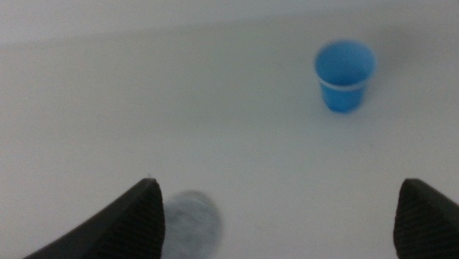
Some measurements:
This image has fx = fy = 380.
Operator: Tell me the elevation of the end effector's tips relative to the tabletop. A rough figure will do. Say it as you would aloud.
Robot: thirty-one centimetres
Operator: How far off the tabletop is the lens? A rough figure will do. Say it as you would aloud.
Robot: forty-three centimetres
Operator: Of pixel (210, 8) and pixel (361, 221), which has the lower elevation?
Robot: pixel (361, 221)
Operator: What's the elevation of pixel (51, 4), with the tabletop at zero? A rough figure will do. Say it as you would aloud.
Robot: nine centimetres
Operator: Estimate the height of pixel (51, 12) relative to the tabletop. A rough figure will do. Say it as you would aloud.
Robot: seven centimetres
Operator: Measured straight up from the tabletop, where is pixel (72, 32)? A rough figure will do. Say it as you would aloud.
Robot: three centimetres
